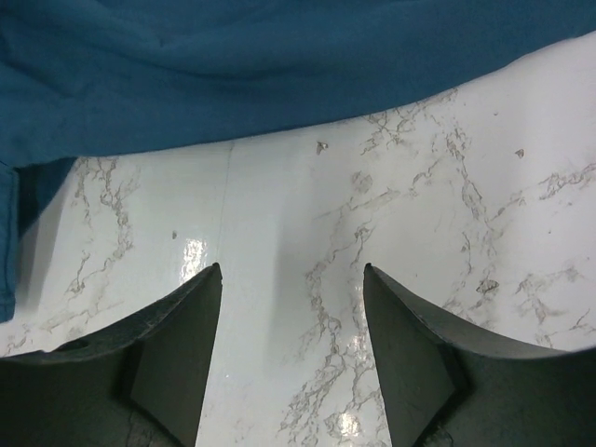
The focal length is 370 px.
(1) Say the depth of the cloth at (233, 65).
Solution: Around 205 millimetres.
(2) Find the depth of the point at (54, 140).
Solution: Around 216 millimetres.
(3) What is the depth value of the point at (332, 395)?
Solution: Around 210 millimetres.
